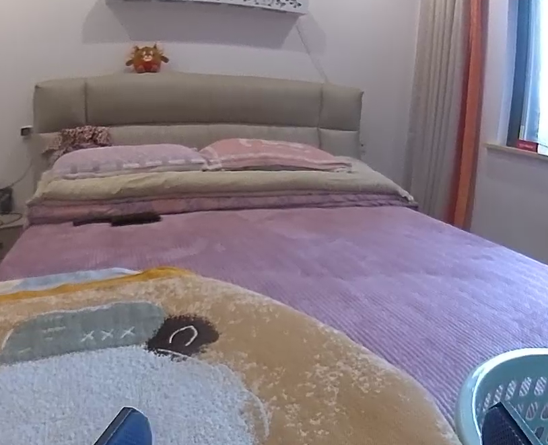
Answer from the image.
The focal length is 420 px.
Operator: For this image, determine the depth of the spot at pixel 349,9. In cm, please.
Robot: 242.7 cm.
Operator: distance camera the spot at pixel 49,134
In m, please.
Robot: 1.830 m.
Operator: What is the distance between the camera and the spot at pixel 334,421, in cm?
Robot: 21.4 cm.
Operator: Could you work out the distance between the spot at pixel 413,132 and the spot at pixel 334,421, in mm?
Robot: 2645 mm.
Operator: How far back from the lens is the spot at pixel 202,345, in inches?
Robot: 11.2 in.
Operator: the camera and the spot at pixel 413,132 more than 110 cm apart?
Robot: Yep.
